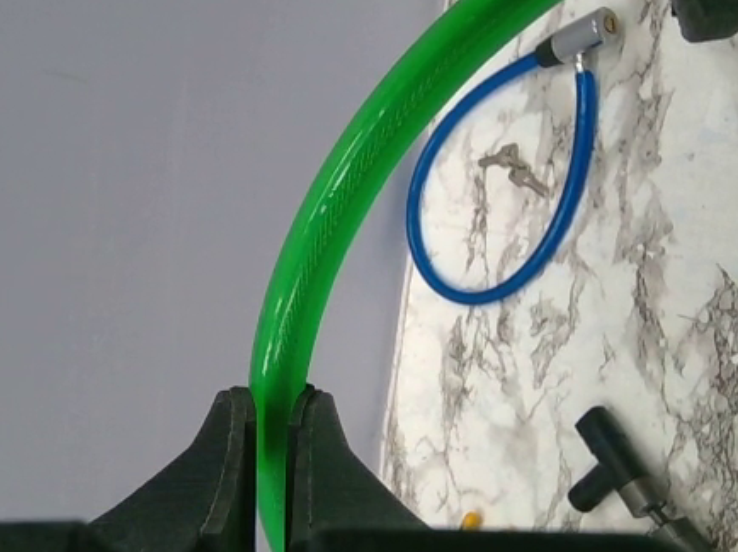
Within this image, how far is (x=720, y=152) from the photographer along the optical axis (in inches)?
17.17

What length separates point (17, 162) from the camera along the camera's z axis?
45.1 centimetres

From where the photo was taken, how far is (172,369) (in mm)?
542

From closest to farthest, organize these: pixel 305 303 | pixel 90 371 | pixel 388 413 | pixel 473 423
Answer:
pixel 305 303, pixel 90 371, pixel 473 423, pixel 388 413

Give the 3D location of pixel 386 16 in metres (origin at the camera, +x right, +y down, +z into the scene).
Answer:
(0.015, -0.231, 0.612)

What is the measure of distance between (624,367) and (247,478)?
0.43 metres

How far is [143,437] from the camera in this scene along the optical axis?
1.755 feet

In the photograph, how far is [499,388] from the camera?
56.6 cm

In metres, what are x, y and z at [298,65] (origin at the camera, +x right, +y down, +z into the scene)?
(-0.060, -0.176, 0.569)

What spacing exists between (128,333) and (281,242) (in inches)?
6.05

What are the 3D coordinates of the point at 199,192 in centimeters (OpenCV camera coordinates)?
(-13.7, -6.7, 53.3)

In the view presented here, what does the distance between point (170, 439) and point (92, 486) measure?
0.241 feet

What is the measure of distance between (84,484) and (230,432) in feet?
1.55

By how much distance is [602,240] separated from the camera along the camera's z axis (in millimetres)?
496

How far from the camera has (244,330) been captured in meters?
0.58

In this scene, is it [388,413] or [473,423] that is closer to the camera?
[473,423]

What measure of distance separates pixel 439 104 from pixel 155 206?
42.1 cm

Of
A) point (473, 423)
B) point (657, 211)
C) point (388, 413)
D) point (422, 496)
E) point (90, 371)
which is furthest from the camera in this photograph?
point (388, 413)

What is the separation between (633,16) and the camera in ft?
1.60

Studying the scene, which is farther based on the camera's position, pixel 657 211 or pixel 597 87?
pixel 597 87

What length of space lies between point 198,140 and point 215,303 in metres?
0.13

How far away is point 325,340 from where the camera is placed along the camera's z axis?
0.63 m

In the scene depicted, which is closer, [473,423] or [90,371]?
[90,371]
